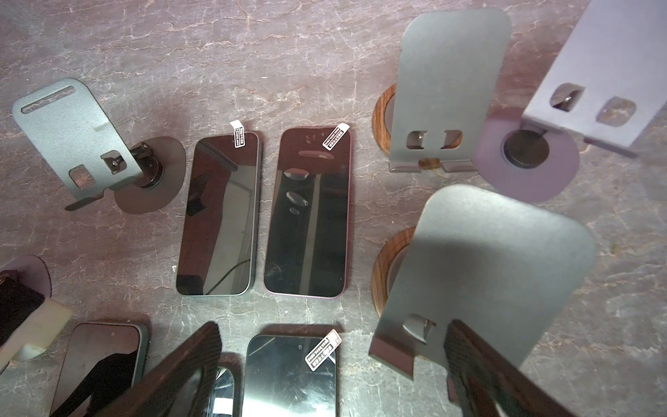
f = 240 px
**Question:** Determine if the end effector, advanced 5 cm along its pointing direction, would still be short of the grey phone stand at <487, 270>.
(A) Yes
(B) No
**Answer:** (B) No

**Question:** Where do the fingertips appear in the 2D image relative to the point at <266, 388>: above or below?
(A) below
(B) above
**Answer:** (B) above

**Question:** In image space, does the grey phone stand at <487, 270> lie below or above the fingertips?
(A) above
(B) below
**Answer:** (A) above

